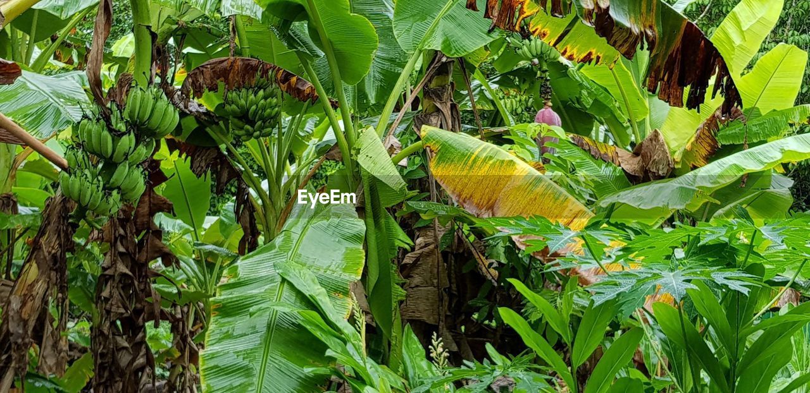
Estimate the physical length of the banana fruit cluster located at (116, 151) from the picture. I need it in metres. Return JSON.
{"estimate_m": 0.72}
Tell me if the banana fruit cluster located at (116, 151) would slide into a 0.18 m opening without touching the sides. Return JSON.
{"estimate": false}
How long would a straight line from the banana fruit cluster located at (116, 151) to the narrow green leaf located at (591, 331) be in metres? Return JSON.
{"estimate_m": 2.61}
